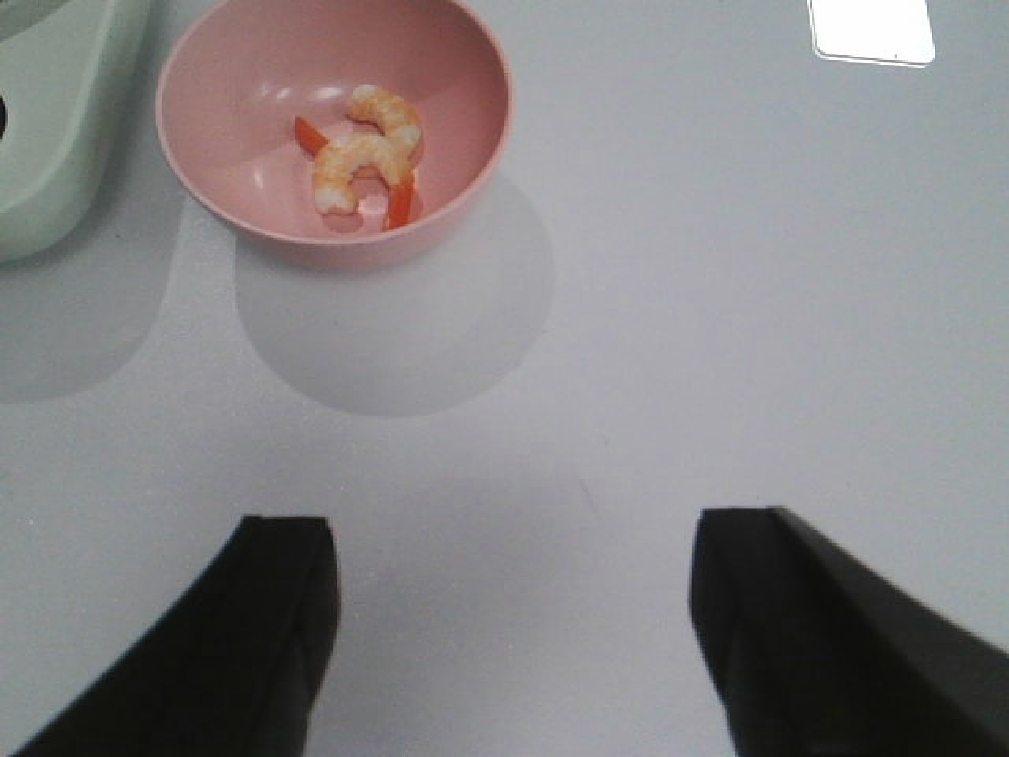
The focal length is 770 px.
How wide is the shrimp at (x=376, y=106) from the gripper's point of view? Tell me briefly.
From the image, the width of the shrimp at (x=376, y=106) is estimated at 0.7 in.
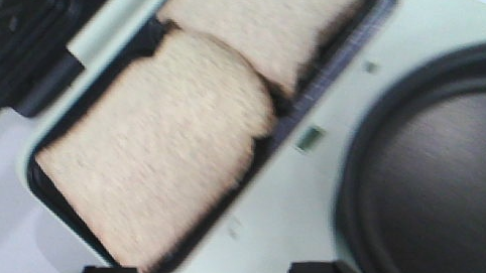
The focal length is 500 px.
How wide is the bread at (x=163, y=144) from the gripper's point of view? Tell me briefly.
From the image, the width of the bread at (x=163, y=144) is estimated at 5.2 in.
